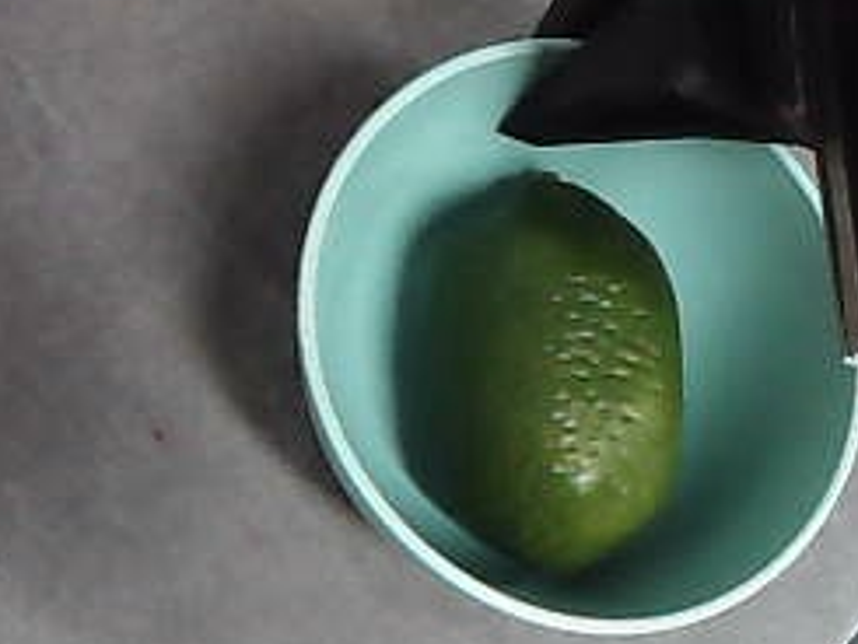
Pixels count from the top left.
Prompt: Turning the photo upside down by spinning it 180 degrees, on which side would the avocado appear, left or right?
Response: Left

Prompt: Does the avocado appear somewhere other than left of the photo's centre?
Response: Yes

